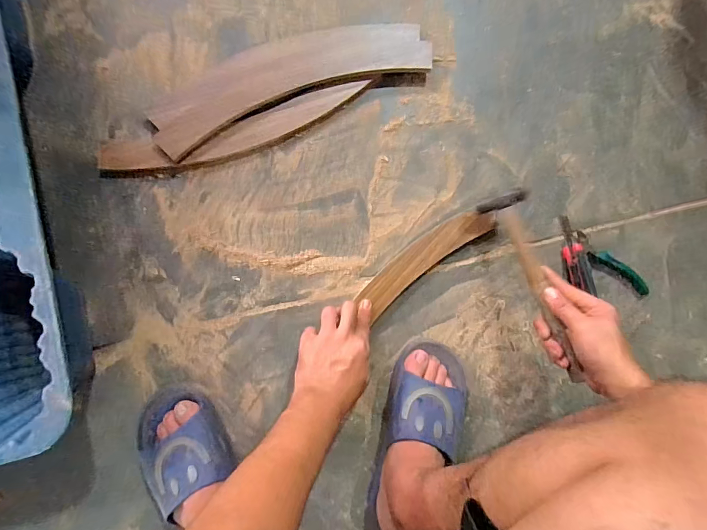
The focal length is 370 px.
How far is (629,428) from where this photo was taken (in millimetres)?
212

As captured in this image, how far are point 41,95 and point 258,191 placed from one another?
34.1 centimetres

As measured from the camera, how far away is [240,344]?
1.842ft

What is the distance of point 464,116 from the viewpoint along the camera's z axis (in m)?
0.602

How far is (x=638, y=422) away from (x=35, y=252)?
1.849ft

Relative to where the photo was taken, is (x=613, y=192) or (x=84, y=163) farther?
(x=613, y=192)

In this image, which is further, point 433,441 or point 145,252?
point 145,252

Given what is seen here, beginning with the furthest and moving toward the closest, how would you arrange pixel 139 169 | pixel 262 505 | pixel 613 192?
pixel 613 192 → pixel 139 169 → pixel 262 505

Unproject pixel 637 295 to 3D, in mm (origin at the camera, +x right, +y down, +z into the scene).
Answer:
(467, 50, 611)

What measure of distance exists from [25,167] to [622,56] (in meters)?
0.881

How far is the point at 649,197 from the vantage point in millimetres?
626

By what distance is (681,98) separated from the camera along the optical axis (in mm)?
634

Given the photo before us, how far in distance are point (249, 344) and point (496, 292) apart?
39.5cm

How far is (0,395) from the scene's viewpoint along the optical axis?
1.541ft

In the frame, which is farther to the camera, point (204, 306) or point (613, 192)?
point (613, 192)

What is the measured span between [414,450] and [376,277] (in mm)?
246

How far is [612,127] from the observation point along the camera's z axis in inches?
24.53

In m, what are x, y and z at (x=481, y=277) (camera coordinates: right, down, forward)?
(0.205, 0.021, 0.597)

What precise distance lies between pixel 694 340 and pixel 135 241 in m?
0.912

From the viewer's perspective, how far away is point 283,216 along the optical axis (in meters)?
0.576

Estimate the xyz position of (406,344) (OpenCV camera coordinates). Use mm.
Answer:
(82, 123, 575)

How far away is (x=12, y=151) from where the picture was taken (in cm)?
42.0

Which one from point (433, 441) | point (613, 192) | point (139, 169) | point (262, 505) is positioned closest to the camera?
point (262, 505)
